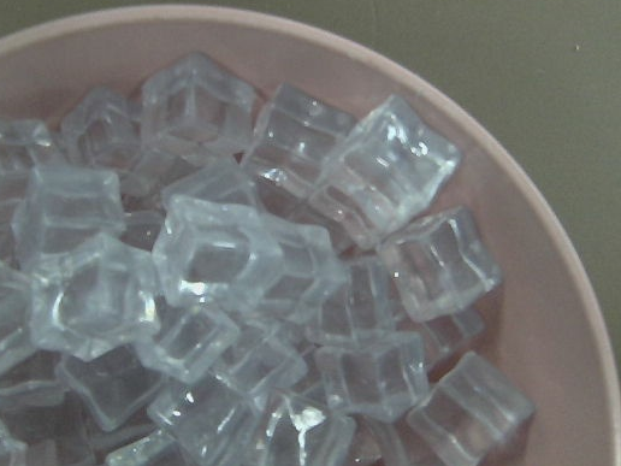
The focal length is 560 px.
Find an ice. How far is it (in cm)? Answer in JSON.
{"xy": [471, 412], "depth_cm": 15.8}
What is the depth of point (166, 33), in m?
0.135
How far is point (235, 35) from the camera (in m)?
0.137
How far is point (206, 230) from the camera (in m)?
0.146
